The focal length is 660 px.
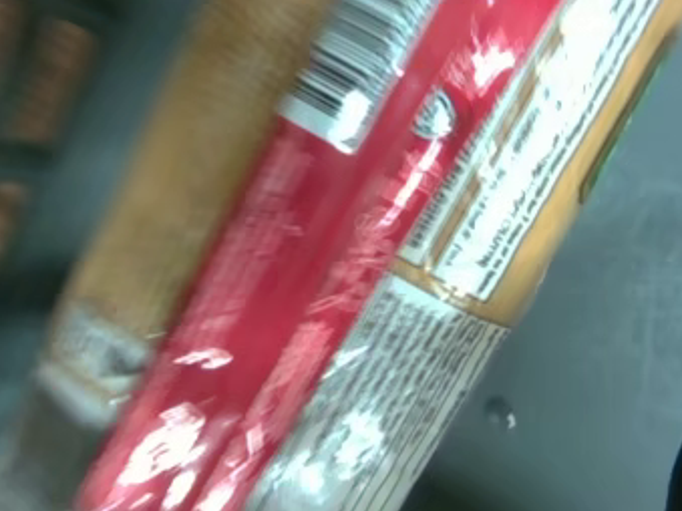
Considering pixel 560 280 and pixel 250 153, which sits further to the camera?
pixel 560 280

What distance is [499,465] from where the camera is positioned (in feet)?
0.489

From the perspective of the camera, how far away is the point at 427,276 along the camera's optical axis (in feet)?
0.375

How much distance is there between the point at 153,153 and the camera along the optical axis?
0.125 m

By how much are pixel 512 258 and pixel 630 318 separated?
4.3 cm

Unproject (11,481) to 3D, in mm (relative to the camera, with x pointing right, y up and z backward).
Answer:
(-73, -50, -141)

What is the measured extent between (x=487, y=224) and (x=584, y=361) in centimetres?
5.1

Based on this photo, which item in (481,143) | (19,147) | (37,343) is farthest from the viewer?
(37,343)

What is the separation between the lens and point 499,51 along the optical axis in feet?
0.343

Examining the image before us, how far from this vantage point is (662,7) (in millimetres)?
107

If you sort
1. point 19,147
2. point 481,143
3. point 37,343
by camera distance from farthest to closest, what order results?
point 37,343, point 19,147, point 481,143

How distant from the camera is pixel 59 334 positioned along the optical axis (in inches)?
5.32

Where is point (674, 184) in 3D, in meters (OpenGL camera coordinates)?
(0.069, 0.015, -0.137)

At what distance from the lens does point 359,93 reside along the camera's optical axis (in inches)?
4.24

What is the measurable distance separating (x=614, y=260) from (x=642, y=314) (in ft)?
0.043

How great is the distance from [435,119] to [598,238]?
55 millimetres

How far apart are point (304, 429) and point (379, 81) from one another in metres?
0.063

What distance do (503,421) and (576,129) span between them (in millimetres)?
69

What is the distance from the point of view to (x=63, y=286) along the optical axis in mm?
157

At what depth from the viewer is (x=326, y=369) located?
11.6cm

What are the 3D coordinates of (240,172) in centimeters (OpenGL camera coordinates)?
(-1.8, 1.5, -11.5)

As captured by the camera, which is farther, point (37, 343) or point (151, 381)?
point (37, 343)

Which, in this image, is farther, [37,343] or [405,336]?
[37,343]
